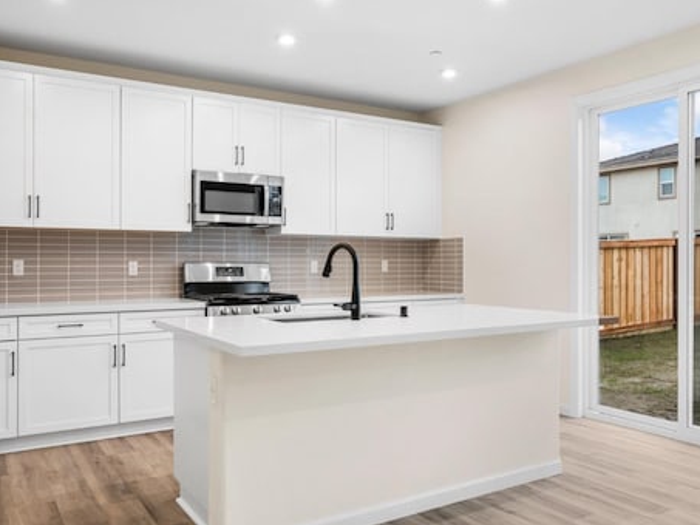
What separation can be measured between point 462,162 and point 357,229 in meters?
1.14

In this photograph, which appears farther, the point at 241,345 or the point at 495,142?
the point at 495,142

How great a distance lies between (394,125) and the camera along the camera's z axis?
219 inches

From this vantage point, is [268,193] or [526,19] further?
[268,193]

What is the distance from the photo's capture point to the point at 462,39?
4054 mm

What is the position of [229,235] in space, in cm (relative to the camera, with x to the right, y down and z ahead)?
(-98, -22, 508)

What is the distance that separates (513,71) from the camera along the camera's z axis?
474 centimetres

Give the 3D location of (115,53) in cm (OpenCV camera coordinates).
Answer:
(-162, -144, 430)

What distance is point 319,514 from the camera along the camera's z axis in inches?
103

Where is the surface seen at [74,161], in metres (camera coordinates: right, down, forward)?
(-1.82, -0.67, 4.13)

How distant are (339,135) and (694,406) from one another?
3.27m

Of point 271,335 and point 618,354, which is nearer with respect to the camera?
point 271,335

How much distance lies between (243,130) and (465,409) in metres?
2.80

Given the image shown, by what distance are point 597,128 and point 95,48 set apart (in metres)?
3.59

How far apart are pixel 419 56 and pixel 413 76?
1.56 feet

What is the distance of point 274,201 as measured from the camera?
4.87m

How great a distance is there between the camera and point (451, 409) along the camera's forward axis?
3.01m

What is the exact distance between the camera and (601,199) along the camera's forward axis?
4.61m

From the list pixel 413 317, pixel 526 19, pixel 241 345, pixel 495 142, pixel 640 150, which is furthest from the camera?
pixel 495 142

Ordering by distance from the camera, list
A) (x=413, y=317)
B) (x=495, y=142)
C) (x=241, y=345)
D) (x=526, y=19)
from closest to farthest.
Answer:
(x=241, y=345) → (x=413, y=317) → (x=526, y=19) → (x=495, y=142)

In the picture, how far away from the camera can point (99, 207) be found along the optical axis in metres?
4.22

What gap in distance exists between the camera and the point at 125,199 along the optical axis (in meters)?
4.31

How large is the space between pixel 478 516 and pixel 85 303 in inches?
113
